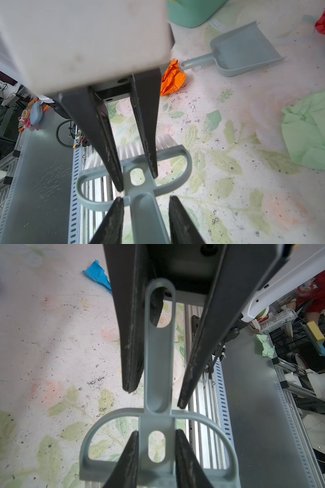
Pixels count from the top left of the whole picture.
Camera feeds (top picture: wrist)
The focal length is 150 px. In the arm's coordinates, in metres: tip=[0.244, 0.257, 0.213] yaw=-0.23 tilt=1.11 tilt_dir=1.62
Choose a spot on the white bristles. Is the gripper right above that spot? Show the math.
White bristles: at (128, 150)
Going straight down, the gripper lands at: (147, 205)
Offset right in the image ≈ -0.035 m
Offset up in the image ≈ 0.052 m
Image right, in the arm's axes = (cos(yaw), sin(yaw)) = (cos(-0.23), sin(-0.23)) = (0.974, -0.228)
Image up, in the arm's axes = (-sin(yaw), cos(yaw)) = (0.228, 0.974)
Move = offset right × image right + offset up × image up = -0.035 × (0.974, -0.228) + 0.052 × (0.228, 0.974) = (-0.022, 0.059) m
New position = tip + move = (0.244, 0.257) + (-0.022, 0.059) = (0.222, 0.316) m
Distance to move = √((-0.022)² + 0.059²) = 0.063 m
Lined up (within 0.02 m)? 0.063 ≥ 0.02, so no
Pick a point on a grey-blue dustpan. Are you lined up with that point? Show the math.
Grey-blue dustpan: at (243, 49)
Going straight down, the gripper lands at: (147, 205)
Offset right in the image ≈ 0.157 m
Offset up in the image ≈ 0.301 m
Image right, in the arm's axes = (cos(yaw), sin(yaw)) = (cos(-0.23), sin(-0.23)) = (0.974, -0.228)
Image up, in the arm's axes = (-sin(yaw), cos(yaw)) = (0.228, 0.974)
Move = offset right × image right + offset up × image up = 0.157 × (0.974, -0.228) + 0.301 × (0.228, 0.974) = (0.222, 0.257) m
New position = tip + move = (0.244, 0.257) + (0.222, 0.257) = (0.466, 0.514) m
Distance to move = √(0.222² + 0.257²) = 0.340 m
Lined up (within 0.02 m)? 0.340 ≥ 0.02, so no
